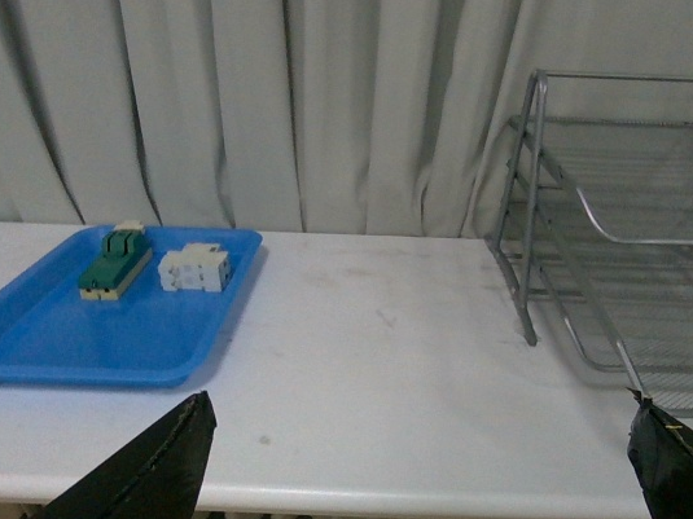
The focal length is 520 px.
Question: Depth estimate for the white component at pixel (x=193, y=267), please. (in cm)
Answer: 62.6cm.

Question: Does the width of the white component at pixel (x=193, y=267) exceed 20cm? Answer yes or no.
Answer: No.

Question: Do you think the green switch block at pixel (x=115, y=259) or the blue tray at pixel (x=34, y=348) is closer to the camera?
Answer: The blue tray.

